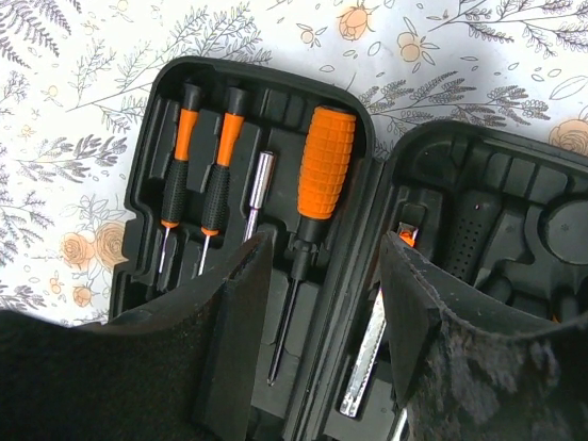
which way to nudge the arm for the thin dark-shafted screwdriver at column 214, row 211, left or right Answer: Left.
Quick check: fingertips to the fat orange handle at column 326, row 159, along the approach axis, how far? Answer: ~77 millimeters.
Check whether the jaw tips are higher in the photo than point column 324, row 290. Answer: Yes.
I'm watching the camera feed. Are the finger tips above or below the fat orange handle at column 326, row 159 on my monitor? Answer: Below.
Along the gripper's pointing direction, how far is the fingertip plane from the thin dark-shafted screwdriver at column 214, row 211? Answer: ~74 millimeters.
